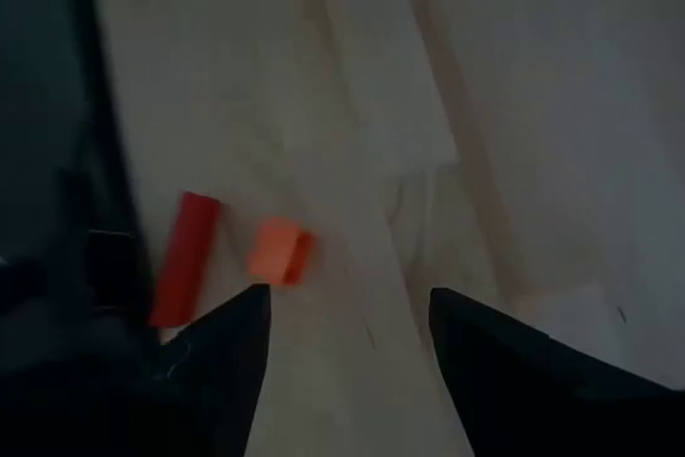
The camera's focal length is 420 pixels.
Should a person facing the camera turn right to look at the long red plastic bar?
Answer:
yes
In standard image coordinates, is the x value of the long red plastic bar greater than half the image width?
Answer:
no
